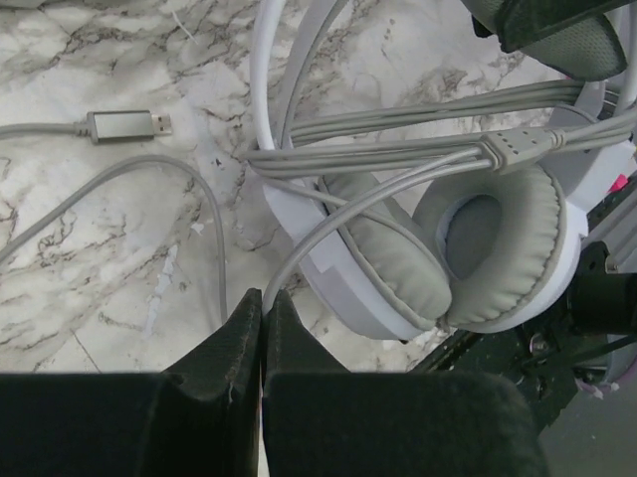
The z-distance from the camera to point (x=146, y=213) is 0.256 m.
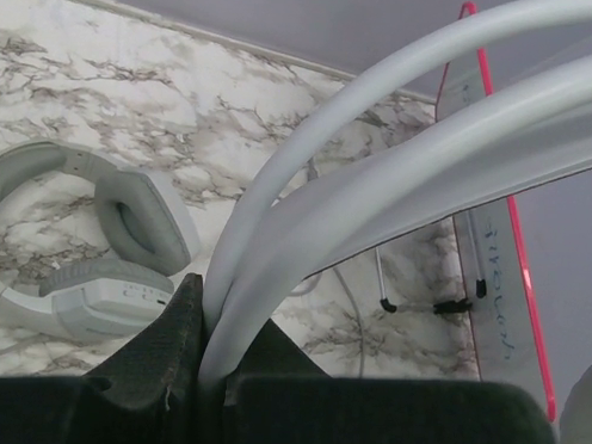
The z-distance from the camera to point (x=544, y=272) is 0.811 m.
